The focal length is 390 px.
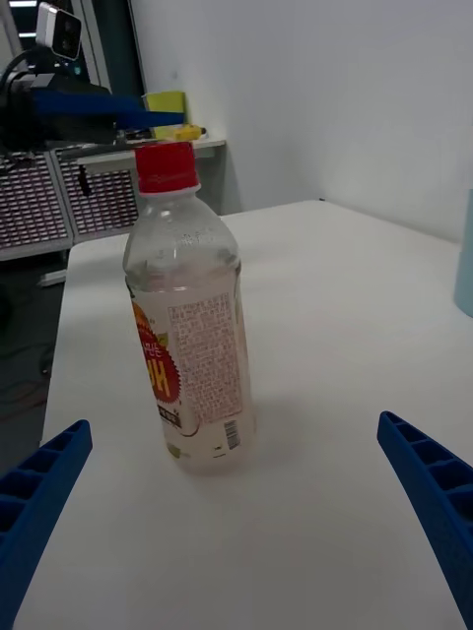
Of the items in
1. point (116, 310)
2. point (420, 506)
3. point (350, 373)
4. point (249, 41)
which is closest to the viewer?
point (420, 506)

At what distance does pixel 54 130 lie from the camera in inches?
16.68

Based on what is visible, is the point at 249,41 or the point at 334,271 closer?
the point at 334,271

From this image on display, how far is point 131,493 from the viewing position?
0.846 ft

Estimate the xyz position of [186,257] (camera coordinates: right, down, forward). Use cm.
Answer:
(-2.3, -3.1, 19.9)

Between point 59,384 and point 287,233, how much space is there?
0.508 m

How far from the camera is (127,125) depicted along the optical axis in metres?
0.481

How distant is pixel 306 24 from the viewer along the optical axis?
0.847 meters

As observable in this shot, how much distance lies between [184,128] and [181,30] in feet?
1.546

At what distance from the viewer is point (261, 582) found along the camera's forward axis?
0.201 meters

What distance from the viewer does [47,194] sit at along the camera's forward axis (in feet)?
9.993

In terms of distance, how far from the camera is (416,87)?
2.019ft

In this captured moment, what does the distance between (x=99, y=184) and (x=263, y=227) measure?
2673mm

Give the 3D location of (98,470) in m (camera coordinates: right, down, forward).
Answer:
(-0.097, 0.110, 0.278)

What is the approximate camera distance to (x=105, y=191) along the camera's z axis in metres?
3.093

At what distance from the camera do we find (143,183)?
0.638 feet

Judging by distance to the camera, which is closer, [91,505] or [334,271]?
[91,505]

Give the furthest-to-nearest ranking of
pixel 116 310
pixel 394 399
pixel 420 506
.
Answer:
pixel 116 310 > pixel 394 399 > pixel 420 506

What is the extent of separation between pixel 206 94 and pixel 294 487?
5.735 feet

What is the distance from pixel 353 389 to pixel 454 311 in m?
0.185

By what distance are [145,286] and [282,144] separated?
1.032 metres

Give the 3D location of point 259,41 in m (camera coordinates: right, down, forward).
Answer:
(0.077, -0.778, 1.076)

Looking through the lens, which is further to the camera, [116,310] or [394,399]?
[116,310]
